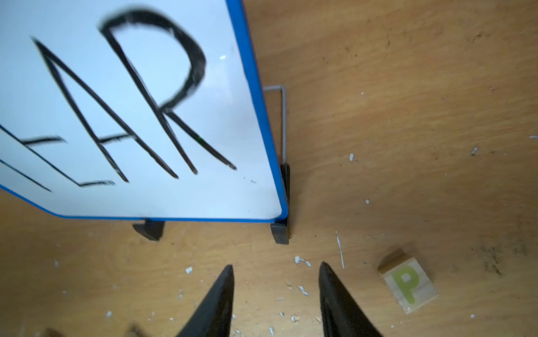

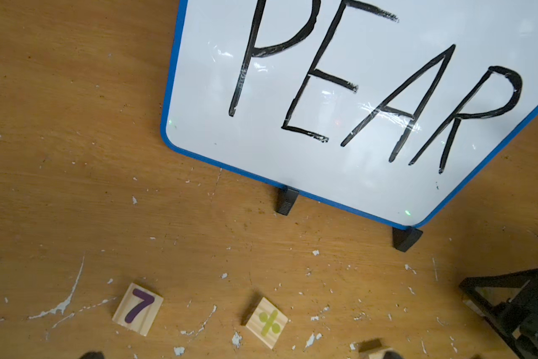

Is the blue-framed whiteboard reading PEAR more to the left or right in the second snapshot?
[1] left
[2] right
2
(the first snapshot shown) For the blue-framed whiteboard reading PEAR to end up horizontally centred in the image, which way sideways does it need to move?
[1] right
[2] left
1
